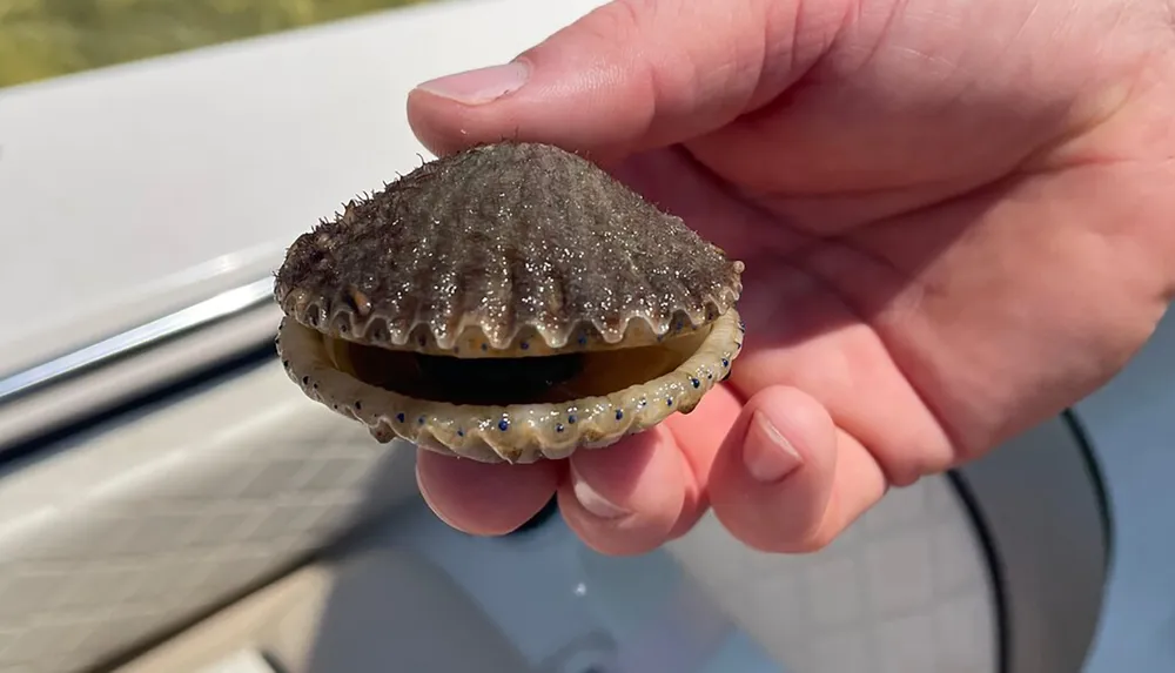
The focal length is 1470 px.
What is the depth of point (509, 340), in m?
0.18
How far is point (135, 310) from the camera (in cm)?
26.8
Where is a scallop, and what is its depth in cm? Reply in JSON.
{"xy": [507, 308], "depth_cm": 17.9}
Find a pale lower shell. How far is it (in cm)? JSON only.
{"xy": [510, 422], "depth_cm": 18.1}
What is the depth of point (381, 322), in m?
0.18
